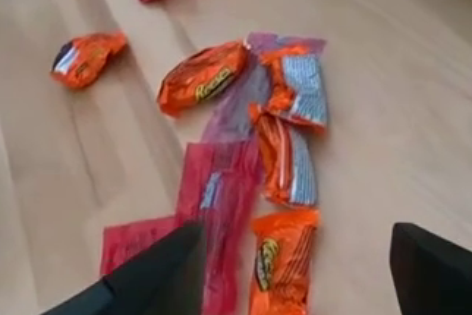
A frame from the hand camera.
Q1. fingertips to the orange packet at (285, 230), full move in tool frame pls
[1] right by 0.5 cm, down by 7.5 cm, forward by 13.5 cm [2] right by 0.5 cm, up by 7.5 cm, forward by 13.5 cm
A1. 1

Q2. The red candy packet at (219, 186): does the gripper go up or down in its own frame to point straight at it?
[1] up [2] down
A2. 2

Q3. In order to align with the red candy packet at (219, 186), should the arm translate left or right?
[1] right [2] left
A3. 2

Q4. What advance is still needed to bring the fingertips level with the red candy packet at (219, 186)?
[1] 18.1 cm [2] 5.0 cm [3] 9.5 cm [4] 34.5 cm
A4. 1

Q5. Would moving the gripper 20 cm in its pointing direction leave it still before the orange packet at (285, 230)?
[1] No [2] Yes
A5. 1

